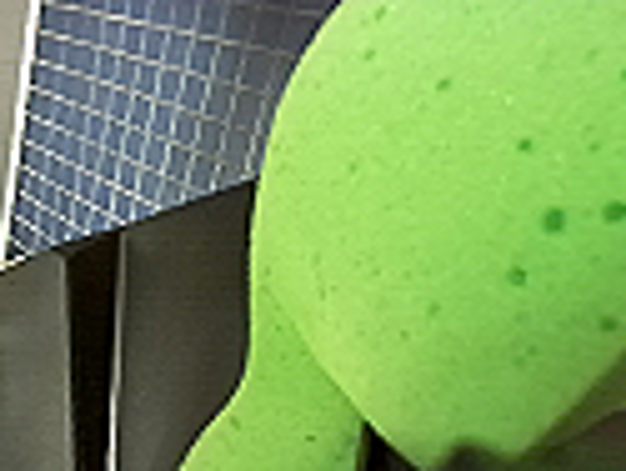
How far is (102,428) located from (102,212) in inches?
18.70

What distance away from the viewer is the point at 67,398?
0.35 m

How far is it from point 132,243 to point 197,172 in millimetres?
265

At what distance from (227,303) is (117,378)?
13.6cm

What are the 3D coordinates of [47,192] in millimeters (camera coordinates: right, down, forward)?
(-494, -79, 832)

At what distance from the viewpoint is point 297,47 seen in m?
0.54

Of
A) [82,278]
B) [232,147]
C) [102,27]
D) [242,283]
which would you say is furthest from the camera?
[102,27]

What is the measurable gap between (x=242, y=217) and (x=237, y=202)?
1.3 cm

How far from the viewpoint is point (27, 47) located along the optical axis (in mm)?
833

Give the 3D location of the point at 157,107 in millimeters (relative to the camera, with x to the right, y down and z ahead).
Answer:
(-232, -191, 665)

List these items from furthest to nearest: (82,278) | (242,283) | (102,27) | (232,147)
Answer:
(102,27) → (232,147) → (82,278) → (242,283)

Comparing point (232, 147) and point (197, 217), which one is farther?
point (232, 147)

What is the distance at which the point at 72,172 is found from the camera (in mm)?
785

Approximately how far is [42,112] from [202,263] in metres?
0.69

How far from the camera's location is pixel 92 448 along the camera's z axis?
34.7 centimetres

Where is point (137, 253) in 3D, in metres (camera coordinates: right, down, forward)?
(-0.148, 0.015, 0.377)

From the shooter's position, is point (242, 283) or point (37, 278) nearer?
point (242, 283)

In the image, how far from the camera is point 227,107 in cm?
59.5

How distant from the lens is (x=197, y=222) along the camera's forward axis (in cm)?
33.9

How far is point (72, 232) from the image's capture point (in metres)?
0.80

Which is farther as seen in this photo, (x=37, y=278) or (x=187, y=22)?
(x=187, y=22)

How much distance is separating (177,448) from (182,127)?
1.501 ft

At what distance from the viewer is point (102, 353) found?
36.6 centimetres
